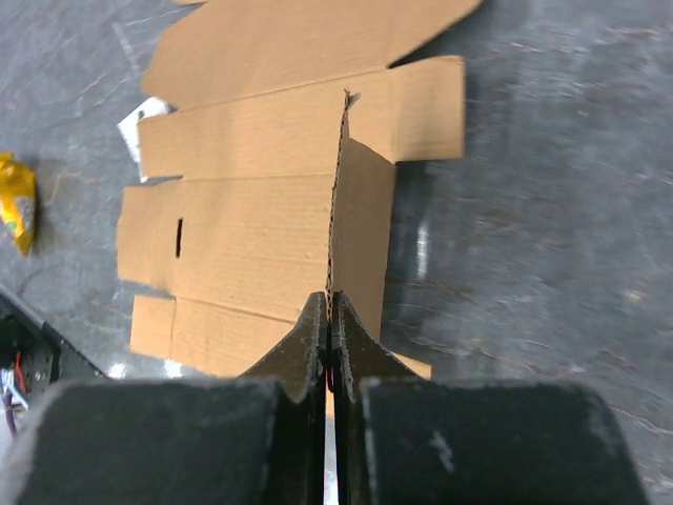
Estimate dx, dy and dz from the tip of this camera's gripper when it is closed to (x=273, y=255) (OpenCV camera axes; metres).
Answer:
(-0.039, -0.017, 0.129)

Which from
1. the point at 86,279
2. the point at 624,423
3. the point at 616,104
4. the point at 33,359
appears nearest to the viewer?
the point at 624,423

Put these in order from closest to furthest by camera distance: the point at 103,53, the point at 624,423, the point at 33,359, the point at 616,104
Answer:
the point at 624,423 < the point at 616,104 < the point at 103,53 < the point at 33,359

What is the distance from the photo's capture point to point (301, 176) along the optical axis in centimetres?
26.4

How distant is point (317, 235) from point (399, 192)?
5.8cm

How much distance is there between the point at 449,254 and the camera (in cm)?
21.9

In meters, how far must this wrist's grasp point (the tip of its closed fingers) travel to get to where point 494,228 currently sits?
0.10

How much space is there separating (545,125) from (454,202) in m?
0.06

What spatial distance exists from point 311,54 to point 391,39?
0.06m

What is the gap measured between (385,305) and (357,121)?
0.357 ft

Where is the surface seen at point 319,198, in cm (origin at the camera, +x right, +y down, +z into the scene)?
(-1.0, -3.4, 25.6)

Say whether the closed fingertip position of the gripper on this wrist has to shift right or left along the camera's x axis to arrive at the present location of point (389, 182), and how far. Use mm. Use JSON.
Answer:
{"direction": "right", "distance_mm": 32}

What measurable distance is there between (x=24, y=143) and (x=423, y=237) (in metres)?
0.52

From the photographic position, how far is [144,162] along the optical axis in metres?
0.34

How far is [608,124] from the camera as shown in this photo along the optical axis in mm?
179

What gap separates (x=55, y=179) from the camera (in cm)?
45.5

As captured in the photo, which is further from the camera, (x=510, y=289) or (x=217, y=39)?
(x=217, y=39)

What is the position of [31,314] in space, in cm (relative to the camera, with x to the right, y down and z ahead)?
(-37.0, 7.4, 49.6)

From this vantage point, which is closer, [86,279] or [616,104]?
[616,104]

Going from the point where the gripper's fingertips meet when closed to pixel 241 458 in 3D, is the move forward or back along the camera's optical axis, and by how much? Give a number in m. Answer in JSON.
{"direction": "back", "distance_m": 0.112}

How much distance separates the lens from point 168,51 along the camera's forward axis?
0.34 m

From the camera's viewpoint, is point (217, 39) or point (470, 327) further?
point (217, 39)

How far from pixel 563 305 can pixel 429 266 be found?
6.7 cm

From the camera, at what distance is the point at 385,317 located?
24.0 centimetres

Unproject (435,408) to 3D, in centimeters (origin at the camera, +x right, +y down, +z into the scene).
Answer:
(0.8, 1.3, 3.4)

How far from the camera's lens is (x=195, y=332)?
0.32 metres

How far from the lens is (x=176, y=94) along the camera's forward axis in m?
0.33
